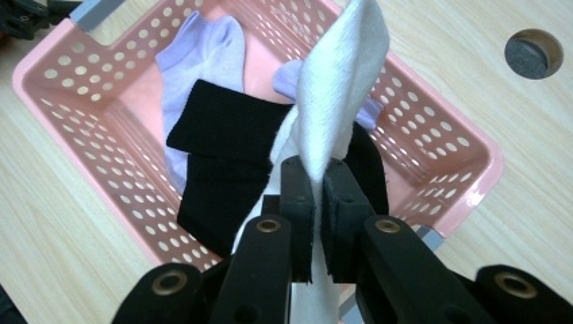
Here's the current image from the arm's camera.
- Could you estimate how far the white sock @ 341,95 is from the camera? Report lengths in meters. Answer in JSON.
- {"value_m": 0.090}
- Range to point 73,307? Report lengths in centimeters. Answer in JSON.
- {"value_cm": 27.5}
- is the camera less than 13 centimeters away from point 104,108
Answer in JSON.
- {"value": false}
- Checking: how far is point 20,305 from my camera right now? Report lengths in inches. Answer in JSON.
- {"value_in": 11.0}
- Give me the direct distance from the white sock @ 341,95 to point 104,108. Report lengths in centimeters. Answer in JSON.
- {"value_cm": 28.6}
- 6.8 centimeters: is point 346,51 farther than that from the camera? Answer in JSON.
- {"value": true}
